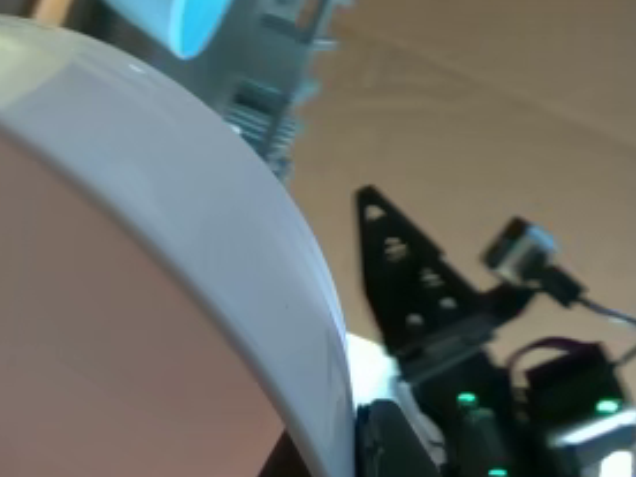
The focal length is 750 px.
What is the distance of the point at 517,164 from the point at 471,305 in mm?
635

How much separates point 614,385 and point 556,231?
0.602 m

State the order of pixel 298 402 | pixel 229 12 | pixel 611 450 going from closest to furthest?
1. pixel 298 402
2. pixel 229 12
3. pixel 611 450

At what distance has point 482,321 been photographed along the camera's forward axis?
1.497ft

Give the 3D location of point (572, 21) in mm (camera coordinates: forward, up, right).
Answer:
(980, 293, 344)

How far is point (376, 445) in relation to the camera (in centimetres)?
8.0

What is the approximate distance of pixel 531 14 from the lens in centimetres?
97.8

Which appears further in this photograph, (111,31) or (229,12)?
(229,12)

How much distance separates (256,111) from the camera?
1.588 feet

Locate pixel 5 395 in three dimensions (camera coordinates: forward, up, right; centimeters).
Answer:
(15.6, -3.1, -6.3)

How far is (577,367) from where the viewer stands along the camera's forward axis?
49.4 centimetres

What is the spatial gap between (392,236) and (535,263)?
4.08 inches

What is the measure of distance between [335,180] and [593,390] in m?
0.604

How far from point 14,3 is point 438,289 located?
28.0 centimetres

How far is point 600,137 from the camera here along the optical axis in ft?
3.365

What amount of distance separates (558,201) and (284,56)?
685 millimetres

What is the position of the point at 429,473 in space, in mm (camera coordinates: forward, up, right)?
(74, -22, 11)

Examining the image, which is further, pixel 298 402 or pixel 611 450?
pixel 611 450

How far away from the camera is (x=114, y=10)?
1.259 ft

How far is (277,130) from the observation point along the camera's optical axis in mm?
493

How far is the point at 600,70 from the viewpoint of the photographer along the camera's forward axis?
0.999 metres

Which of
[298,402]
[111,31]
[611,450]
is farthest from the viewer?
[611,450]
